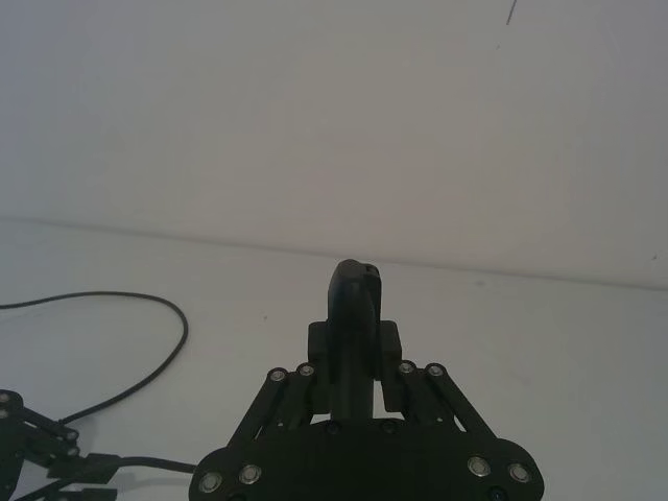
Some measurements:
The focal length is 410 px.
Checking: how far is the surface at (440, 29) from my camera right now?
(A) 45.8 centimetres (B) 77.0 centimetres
A

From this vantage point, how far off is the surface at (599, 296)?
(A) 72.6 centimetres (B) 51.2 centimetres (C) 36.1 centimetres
B

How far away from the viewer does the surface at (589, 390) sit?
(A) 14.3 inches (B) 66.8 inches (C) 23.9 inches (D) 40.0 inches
A

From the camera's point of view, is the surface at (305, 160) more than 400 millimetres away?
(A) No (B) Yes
B

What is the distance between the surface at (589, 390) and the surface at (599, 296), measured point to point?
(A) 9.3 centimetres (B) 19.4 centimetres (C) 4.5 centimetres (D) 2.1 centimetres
B

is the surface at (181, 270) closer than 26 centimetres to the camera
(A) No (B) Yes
A

